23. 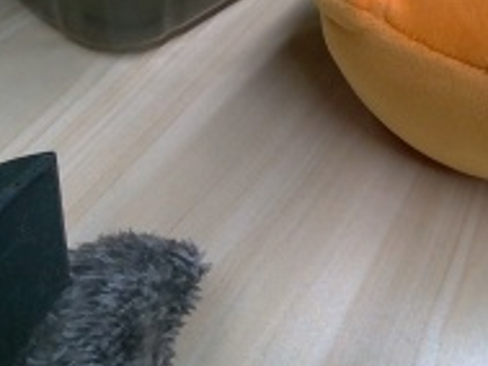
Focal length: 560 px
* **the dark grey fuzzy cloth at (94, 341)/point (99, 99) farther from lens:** Point (99, 99).
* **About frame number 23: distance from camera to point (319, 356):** 15.7 centimetres.
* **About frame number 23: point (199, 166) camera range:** 18.9 centimetres.
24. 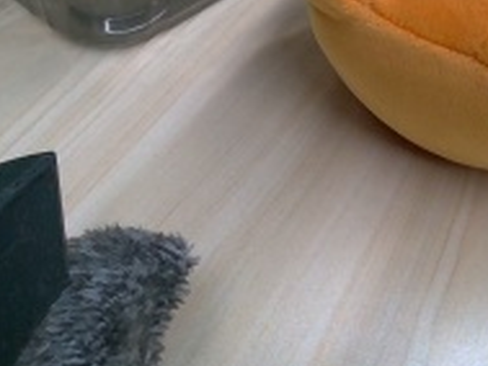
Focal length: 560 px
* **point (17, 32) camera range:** 21.3 centimetres.
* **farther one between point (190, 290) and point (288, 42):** Point (288, 42).
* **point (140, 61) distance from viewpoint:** 21.1 centimetres.
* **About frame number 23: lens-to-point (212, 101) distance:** 20.5 centimetres.
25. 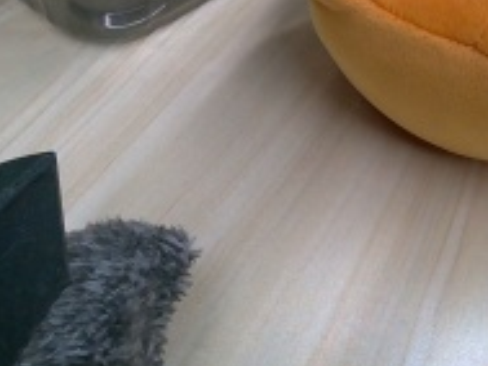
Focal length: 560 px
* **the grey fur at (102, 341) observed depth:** 10.8 centimetres.
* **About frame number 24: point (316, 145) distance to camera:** 19.5 centimetres.
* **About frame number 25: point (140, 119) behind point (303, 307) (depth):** 3.2 centimetres.
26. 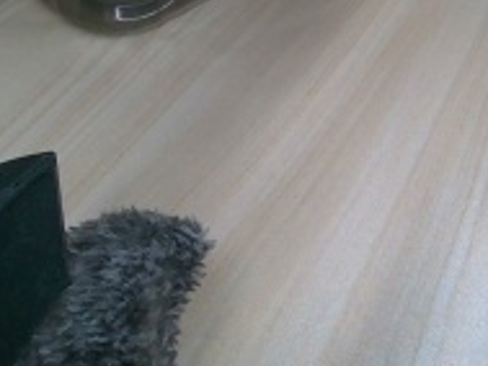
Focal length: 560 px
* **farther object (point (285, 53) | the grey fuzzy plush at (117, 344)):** Point (285, 53).
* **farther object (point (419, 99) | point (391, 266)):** Point (419, 99).
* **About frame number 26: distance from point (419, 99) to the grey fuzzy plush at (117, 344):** 14.5 centimetres.
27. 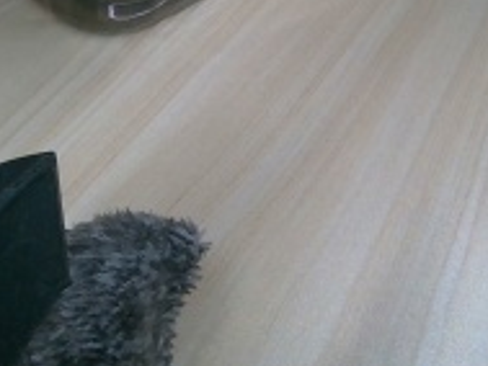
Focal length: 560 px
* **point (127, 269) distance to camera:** 12.4 centimetres.
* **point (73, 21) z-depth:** 20.7 centimetres.
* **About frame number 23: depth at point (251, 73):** 21.5 centimetres.
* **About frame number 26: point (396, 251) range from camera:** 17.1 centimetres.
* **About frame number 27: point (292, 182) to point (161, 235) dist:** 5.7 centimetres.
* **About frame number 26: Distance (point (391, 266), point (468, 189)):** 4.3 centimetres.
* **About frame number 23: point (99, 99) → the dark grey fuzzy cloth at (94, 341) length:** 11.5 centimetres.
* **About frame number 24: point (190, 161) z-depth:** 18.7 centimetres.
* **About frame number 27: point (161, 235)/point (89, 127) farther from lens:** Point (89, 127).
